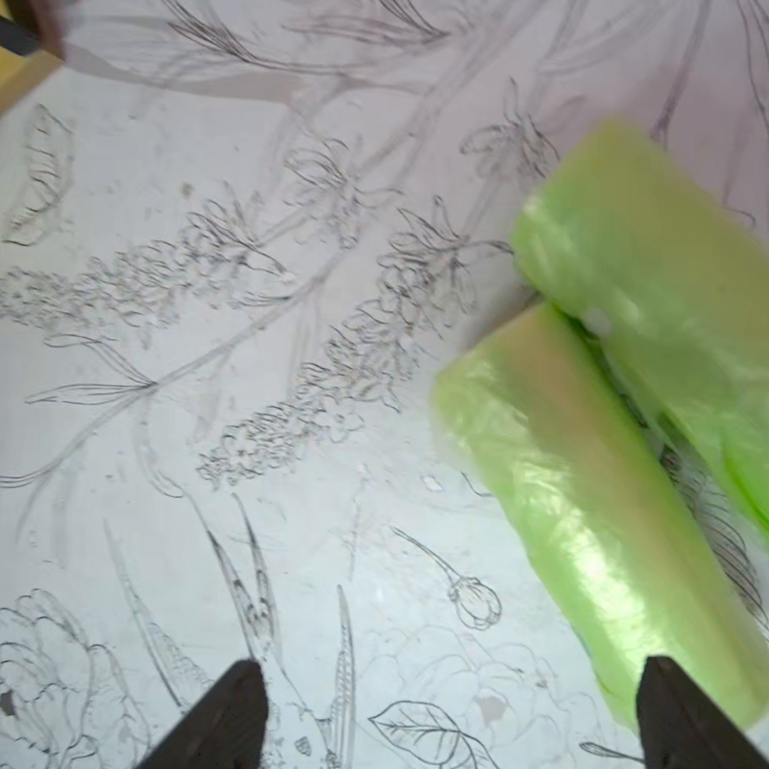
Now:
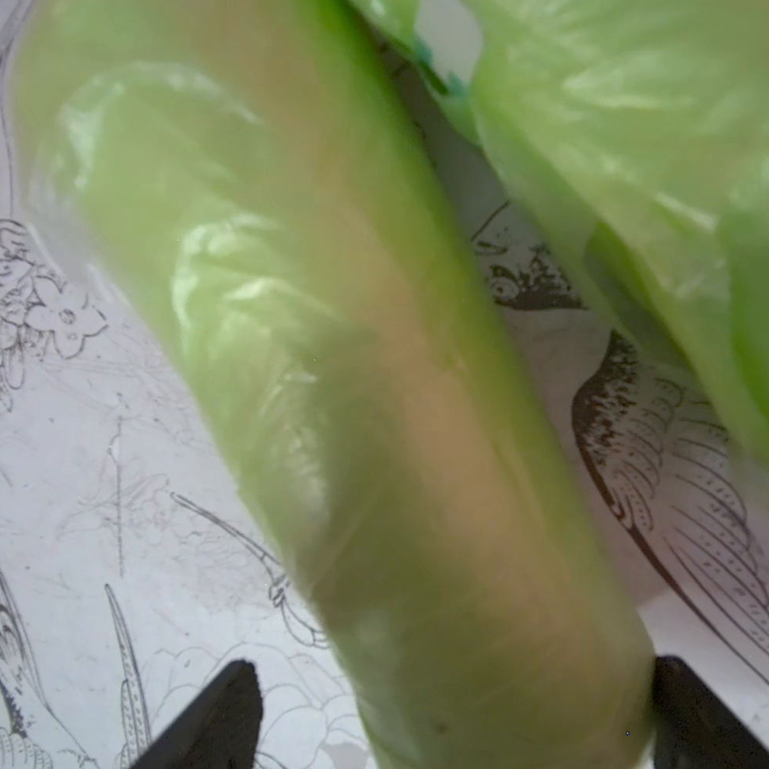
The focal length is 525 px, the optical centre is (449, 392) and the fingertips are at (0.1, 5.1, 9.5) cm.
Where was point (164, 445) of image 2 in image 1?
[390, 497]
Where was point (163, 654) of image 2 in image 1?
[371, 633]
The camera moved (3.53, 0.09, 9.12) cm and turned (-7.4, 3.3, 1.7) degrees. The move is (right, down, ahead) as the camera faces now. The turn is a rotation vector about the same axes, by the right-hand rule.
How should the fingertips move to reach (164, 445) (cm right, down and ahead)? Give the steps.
Same point in image 1: (390, 497)
Lens distortion: small
Corrected for the turn = (390, 497) rotated by (7.4, -3.3, -1.7) degrees = (363, 431)
Parallax in x = 363 - 164 = 199 px
Pixels from centre = 363 - 449 = -86 px
Depth = (focal length · move right - pixels from centre · move ahead) / parallax = (525 · 3.53 - (-86) · 9.12) / 199 = (1853.25 - (-784.32)) / 199 = 2637.57 / 199 = 13.3 cm
Right of the camera = (x - centre x) · depth / focal length = (164 - 449) · 13.3 / 525 = -7.2 cm
Down from the camera = (y - centre y) · depth / focal length = (445 - 392) · 13.3 / 525 = 1.3 cm
Offset = (right, down, depth) - fingertips = (-7.2, 1.3, 13.3) - (0.1, 5.1, 9.5) = (-7.3, -3.8, 3.8) cm
If I closed now, would that point be between the fingertips? no
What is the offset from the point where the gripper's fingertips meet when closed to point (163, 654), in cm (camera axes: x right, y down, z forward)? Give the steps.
Same point in image 1: (371, 633)
Lens distortion: small
Corrected for the turn = (371, 633) rotated by (7.4, -3.3, -1.7) degrees = (350, 559)
Parallax in x = 350 - 163 = 187 px
Pixels from centre = 350 - 449 = -99 px
Depth = (focal length · move right - pixels from centre · move ahead) / parallax = (525 · 3.53 - (-99) · 9.12) / 187 = (1853.25 - (-902.88)) / 187 = 2756.13 / 187 = 14.7 cm
Right of the camera ≈ -8.0 cm
Down from the camera ≈ 6.9 cm
Offset = (right, down, depth) - fingertips = (-8.0, 6.9, 14.7) - (0.1, 5.1, 9.5) = (-8.1, 1.8, 5.2) cm
If I closed now, would that point be between the fingertips? no
